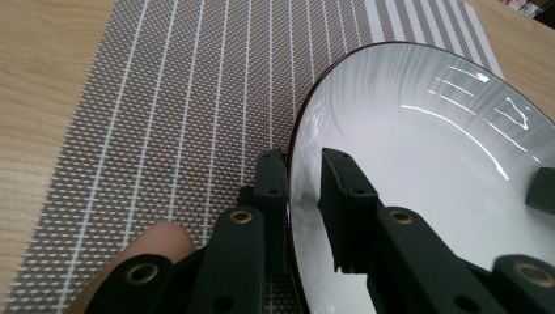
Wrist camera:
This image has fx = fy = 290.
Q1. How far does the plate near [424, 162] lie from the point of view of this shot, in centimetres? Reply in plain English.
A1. The distance between the lens and the plate near [424, 162] is 15.8 centimetres.

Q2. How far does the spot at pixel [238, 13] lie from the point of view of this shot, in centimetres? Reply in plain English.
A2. The distance between the lens and the spot at pixel [238, 13] is 15.5 centimetres.

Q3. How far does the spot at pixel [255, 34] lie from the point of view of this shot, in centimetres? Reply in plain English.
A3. The distance between the lens and the spot at pixel [255, 34] is 15.4 centimetres.

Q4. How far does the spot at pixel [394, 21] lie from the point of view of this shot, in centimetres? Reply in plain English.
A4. The distance between the lens and the spot at pixel [394, 21] is 21.8 centimetres.

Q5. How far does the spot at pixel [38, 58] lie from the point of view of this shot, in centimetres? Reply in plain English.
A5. The distance between the lens and the spot at pixel [38, 58] is 10.6 centimetres.

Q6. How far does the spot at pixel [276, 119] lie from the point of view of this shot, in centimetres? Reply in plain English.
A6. The distance between the lens and the spot at pixel [276, 119] is 13.7 centimetres.

